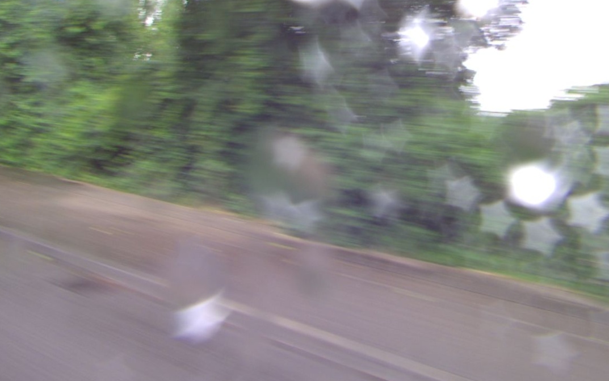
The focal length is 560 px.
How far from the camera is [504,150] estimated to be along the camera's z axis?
8143 mm

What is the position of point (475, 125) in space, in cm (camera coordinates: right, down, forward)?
(283, -103, 902)

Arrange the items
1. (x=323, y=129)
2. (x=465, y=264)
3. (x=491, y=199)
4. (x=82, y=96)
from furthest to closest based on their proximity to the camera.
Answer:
1. (x=82, y=96)
2. (x=323, y=129)
3. (x=491, y=199)
4. (x=465, y=264)

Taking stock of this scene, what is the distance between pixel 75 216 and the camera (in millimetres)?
8895

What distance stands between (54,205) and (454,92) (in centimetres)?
712

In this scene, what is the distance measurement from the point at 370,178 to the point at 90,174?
7.93m

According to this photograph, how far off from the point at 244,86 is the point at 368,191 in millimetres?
3649

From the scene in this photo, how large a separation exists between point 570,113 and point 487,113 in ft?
7.56

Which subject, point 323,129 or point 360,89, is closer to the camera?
point 360,89

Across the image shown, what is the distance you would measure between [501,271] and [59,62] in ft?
42.9

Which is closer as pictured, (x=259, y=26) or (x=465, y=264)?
(x=465, y=264)

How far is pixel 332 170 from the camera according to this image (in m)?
9.03

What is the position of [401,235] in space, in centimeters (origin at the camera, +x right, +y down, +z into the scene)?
(158, 69, 897)

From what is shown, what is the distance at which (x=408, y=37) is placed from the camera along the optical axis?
10.3m

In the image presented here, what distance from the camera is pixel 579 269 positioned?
735 centimetres

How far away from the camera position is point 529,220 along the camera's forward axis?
7922mm

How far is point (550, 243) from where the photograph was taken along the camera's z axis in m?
7.95

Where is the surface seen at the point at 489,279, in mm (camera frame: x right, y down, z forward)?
(2553, 1171, 7586)

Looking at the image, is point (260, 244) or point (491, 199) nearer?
point (260, 244)

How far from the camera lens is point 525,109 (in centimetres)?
867

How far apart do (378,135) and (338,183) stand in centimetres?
109

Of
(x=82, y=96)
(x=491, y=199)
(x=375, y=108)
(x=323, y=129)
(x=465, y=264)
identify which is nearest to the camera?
(x=465, y=264)

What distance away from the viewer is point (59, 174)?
14086 millimetres
